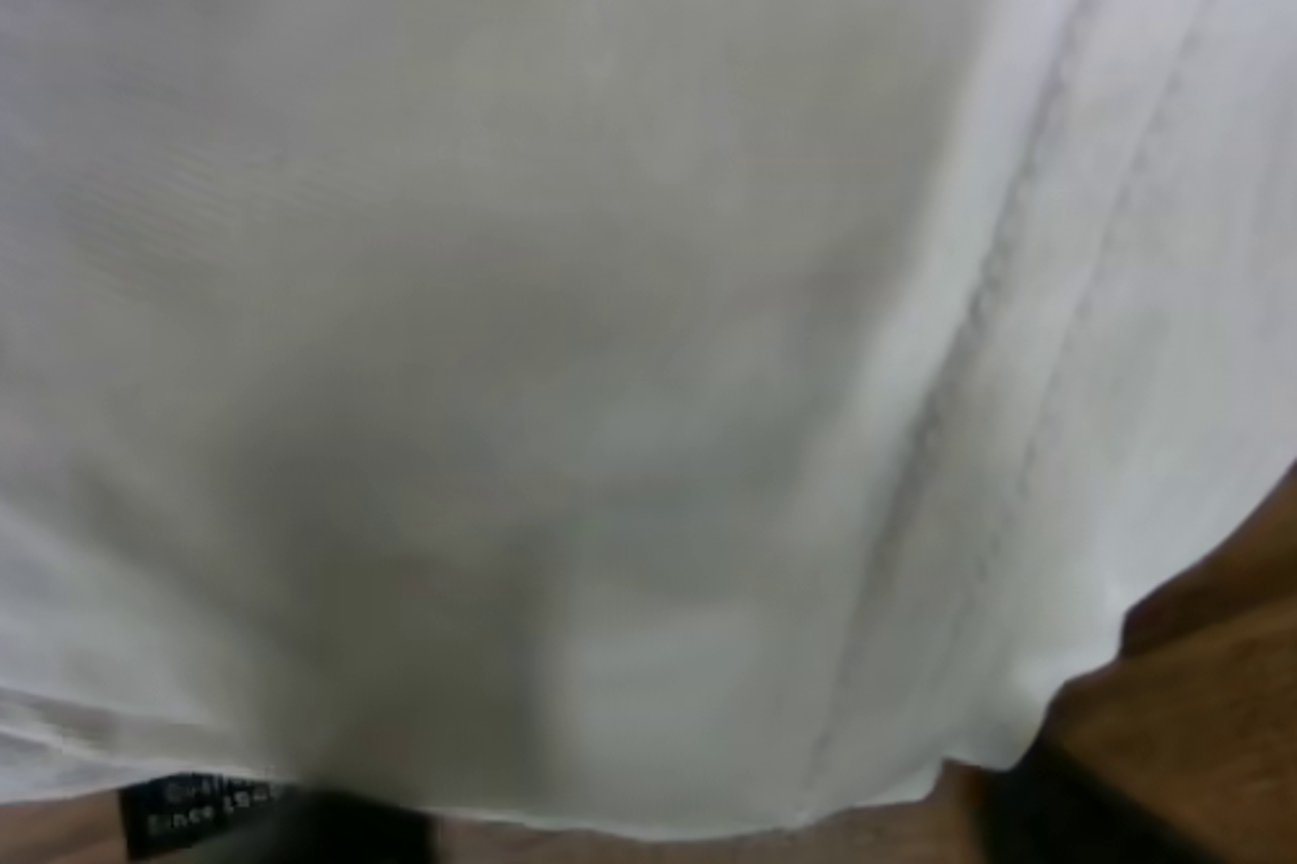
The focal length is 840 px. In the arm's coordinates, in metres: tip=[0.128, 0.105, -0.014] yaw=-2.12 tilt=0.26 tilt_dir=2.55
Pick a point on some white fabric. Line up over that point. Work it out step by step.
White fabric: at (608, 369)
Going straight down, the gripper lands at: (722, 749)
Gap right in the image: about -0.009 m
Gap up in the image: about 0.047 m
Image right, in the arm's axes = (cos(yaw), sin(yaw)) = (cos(-2.12), sin(-2.12)) = (-0.522, -0.853)
Image up, in the arm's axes = (-sin(yaw), cos(yaw)) = (0.853, -0.522)
Move = gap right * image right + gap up * image up = -0.009 * (-0.522, -0.853) + 0.047 * (0.853, -0.522) = (0.045, -0.017) m
Goal = tip + move = (0.128, 0.105) + (0.045, -0.017) = (0.173, 0.088) m
Length of the move = sqrt(0.045^2 + (-0.017)^2) = 0.048 m
Lined up already (within 0.02 m)? 0.048 >= 0.02, so no
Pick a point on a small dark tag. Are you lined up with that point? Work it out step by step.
Small dark tag: at (180, 808)
Going straight down, the gripper lands at: (722, 749)
Gap right in the image: about -0.071 m
Gap up in the image: about -0.019 m
Image right, in the arm's axes = (cos(yaw), sin(yaw)) = (cos(-2.12), sin(-2.12)) = (-0.522, -0.853)
Image up, in the arm's axes = (-sin(yaw), cos(yaw)) = (0.853, -0.522)
Move = gap right * image right + gap up * image up = -0.071 * (-0.522, -0.853) + (-0.019) * (0.853, -0.522) = (0.021, 0.070) m
Goal = tip + move = (0.128, 0.105) + (0.021, 0.070) = (0.149, 0.175) m
Length of the move = sqrt(0.021^2 + 0.070^2) = 0.073 m
Lined up (within 0.02 m)? 0.073 >= 0.02, so no
